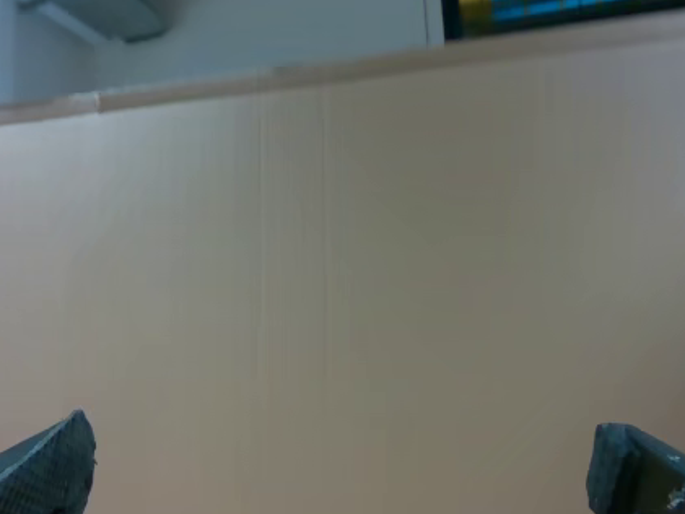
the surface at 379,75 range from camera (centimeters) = 69.1
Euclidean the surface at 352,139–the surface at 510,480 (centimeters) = 46.2
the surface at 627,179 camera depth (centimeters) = 60.9
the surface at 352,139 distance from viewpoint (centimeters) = 69.5
